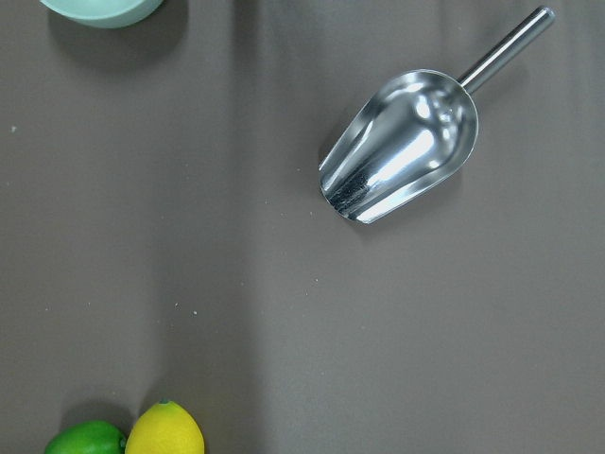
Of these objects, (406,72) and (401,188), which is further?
(406,72)

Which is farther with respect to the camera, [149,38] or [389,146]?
[149,38]

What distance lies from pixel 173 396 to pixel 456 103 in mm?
367

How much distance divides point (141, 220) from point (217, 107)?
129 mm

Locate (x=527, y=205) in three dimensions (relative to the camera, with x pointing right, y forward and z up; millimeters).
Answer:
(208, 406, 18)

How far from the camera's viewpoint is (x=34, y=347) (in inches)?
16.13

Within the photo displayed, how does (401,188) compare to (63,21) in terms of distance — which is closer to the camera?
(401,188)

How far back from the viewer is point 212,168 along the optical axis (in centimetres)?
41.2

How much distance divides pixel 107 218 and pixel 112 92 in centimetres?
12.0

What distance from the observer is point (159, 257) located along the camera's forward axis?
410mm

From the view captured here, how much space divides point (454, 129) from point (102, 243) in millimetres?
337

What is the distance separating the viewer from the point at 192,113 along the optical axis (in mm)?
413

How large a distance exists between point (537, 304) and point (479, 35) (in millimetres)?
257

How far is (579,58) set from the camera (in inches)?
16.07

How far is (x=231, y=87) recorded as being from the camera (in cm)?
41.3

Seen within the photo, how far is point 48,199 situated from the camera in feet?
1.355

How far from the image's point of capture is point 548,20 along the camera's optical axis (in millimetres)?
362

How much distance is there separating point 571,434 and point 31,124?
583 mm

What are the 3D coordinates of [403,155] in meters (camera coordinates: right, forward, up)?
(0.088, 0.386, 0.062)

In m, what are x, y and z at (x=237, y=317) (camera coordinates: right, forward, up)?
(-0.062, 0.408, -0.086)

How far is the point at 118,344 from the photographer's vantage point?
1.341 feet
